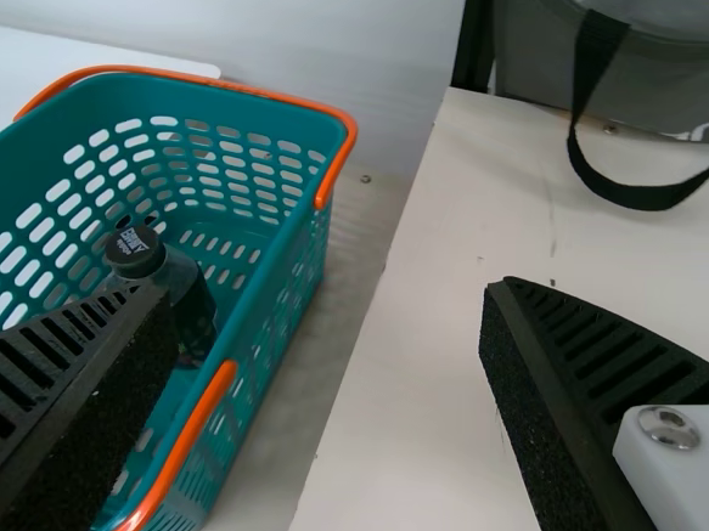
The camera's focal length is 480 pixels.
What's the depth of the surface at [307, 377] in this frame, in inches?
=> 18.5 in.
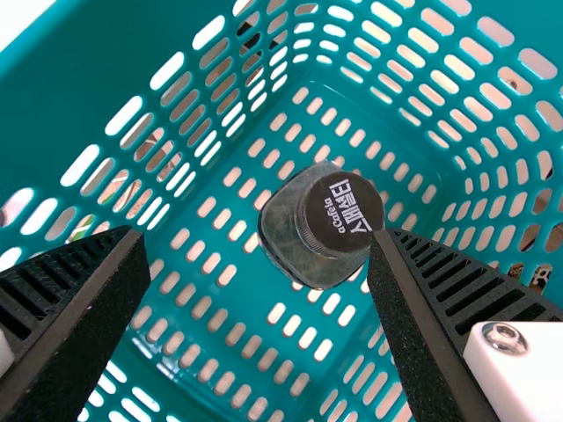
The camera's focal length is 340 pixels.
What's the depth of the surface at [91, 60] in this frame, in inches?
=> 5.6 in.
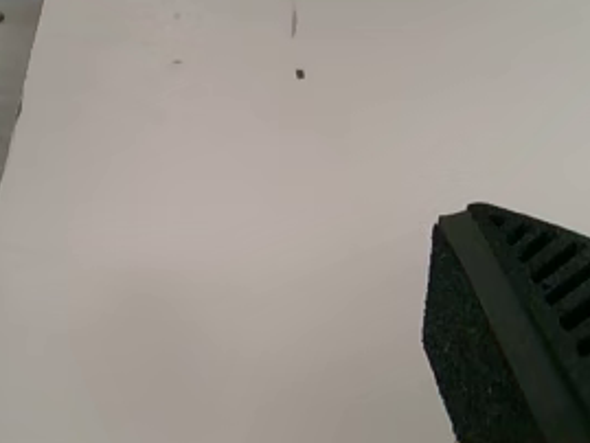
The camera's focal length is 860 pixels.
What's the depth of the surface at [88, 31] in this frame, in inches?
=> 16.0 in.
